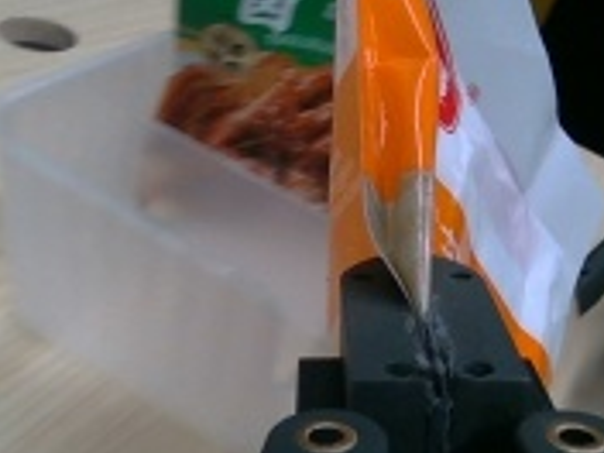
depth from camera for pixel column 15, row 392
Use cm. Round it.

Around 28 cm.

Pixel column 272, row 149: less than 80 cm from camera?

Yes.

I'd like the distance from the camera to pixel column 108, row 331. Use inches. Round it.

Around 11 in.

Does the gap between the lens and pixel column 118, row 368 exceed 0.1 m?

Yes.

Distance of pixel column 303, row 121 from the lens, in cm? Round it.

Around 34 cm.

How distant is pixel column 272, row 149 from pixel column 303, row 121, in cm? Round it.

Around 2 cm.

